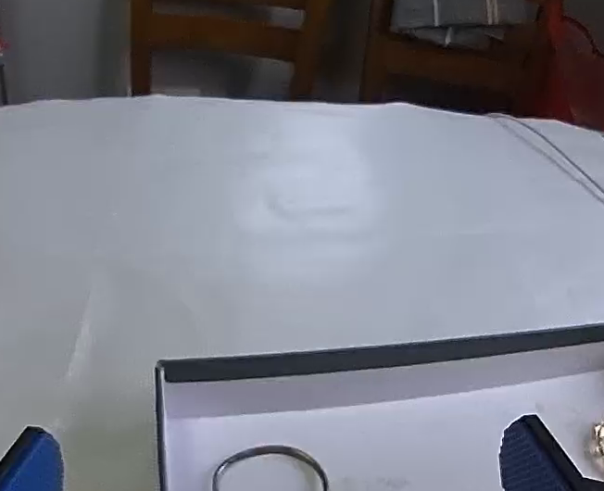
Quick one: pixel (488,122) nearer the lens than pixel (498,245)? Answer yes or no.
no
Quick one: pixel (446,396) nearer the lens than pixel (35,140)? Answer yes or no.
yes
Quick one: pixel (496,325) nearer the lens than pixel (282,482)? Answer yes or no.
no
What's the depth of pixel (385,406) in this frame in centimeters?
I'd estimate 27.0 cm.
